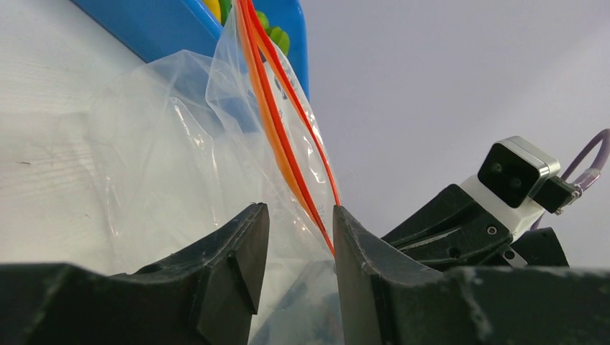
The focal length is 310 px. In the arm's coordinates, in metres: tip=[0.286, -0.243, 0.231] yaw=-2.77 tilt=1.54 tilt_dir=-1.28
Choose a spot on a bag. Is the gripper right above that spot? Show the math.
Bag: at (160, 140)
Spot straight below the gripper: (12, 264)
Error right in the image ≈ 0.071 m
Error up in the image ≈ 0.170 m
Image right, in the arm's axes = (cos(yaw), sin(yaw)) = (cos(-2.77), sin(-2.77)) = (-0.932, -0.363)
Image up, in the arm's axes = (-sin(yaw), cos(yaw)) = (0.363, -0.932)
Move = error right × image right + error up × image up = 0.071 × (-0.932, -0.363) + 0.170 × (0.363, -0.932) = (-0.004, -0.184) m
New position = tip + move = (0.286, -0.243) + (-0.004, -0.184) = (0.282, -0.427) m
Length of the move = √((-0.004)² + (-0.184)²) = 0.184 m
Lined up (within 0.02 m)? 0.184 ≥ 0.02, so no
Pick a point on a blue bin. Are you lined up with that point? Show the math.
Blue bin: at (162, 26)
Spot straight below the gripper: (12, 264)
Error right in the image ≈ -0.017 m, ignoring height (the point only appears right of the landing spot because of the viewpoint)
Error up in the image ≈ 0.228 m
Image right, in the arm's axes = (cos(yaw), sin(yaw)) = (cos(-2.77), sin(-2.77)) = (-0.932, -0.363)
Image up, in the arm's axes = (-sin(yaw), cos(yaw)) = (0.363, -0.932)
Move = error right × image right + error up × image up = -0.017 × (-0.932, -0.363) + 0.228 × (0.363, -0.932) = (0.099, -0.206) m
New position = tip + move = (0.286, -0.243) + (0.099, -0.206) = (0.385, -0.449) m
Length of the move = √(0.099² + (-0.206)²) = 0.229 m
Lined up (within 0.02 m)? 0.229 ≥ 0.02, so no
